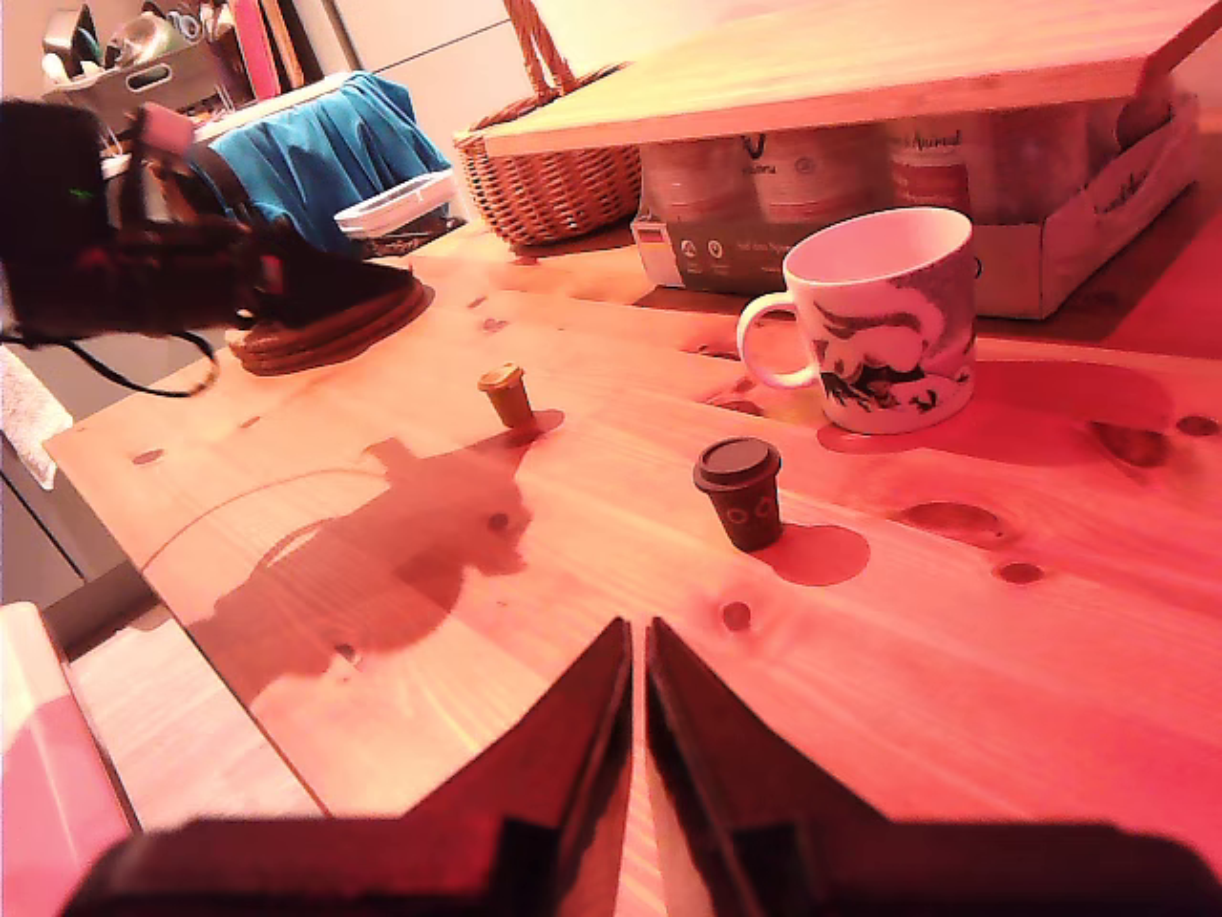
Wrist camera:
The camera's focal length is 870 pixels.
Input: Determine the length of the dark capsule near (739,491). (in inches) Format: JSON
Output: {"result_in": 1.9}
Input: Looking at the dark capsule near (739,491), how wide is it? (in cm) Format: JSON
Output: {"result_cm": 3.0}
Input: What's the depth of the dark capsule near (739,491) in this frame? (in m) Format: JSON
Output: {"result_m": 0.355}
